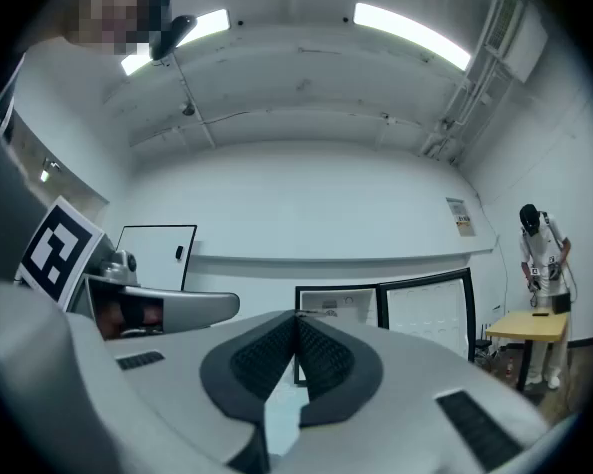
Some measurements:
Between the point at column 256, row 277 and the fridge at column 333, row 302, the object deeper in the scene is the point at column 256, row 277.
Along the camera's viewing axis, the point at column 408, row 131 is 1.4 m out.
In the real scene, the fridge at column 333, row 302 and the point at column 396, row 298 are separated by 0.4 m, point to point.
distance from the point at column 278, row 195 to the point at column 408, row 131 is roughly 1.9 m
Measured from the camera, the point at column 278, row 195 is 1.4 m away.
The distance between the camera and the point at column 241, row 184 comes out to 1.5 m.
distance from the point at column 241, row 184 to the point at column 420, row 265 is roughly 2.0 m
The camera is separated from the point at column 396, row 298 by 0.6 m.
